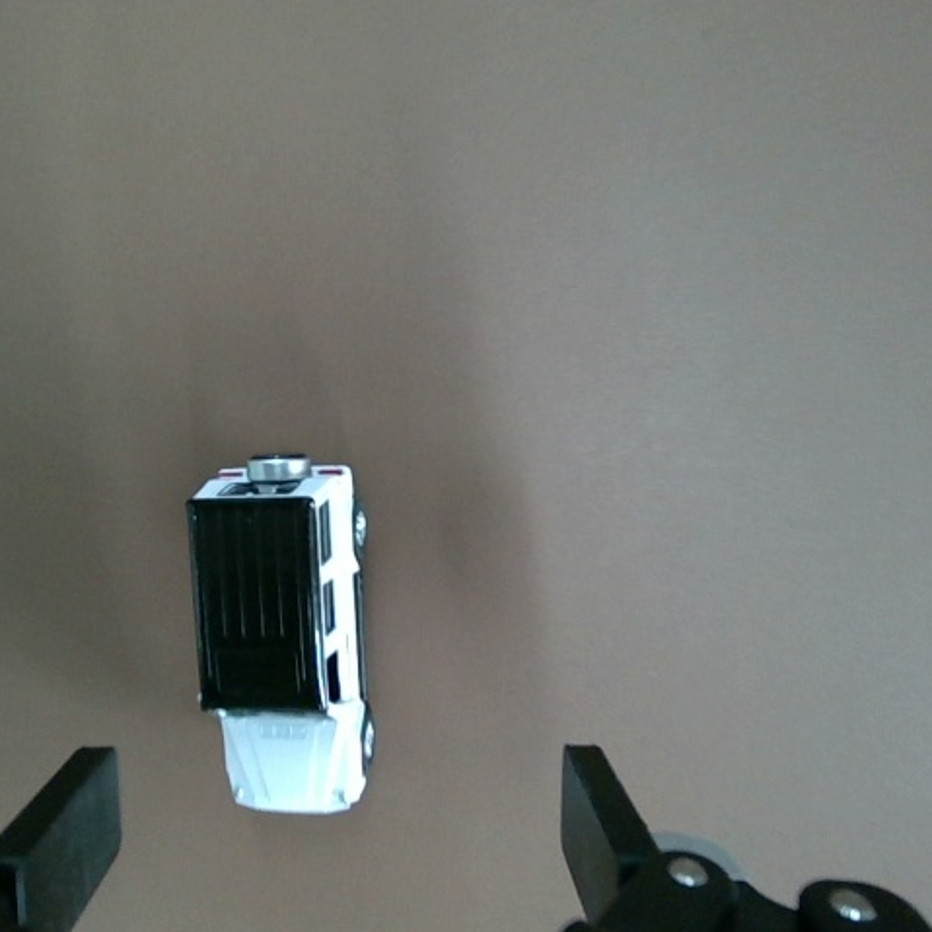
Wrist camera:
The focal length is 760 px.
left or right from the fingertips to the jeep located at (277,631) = left
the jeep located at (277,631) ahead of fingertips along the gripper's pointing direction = 7.6 centimeters
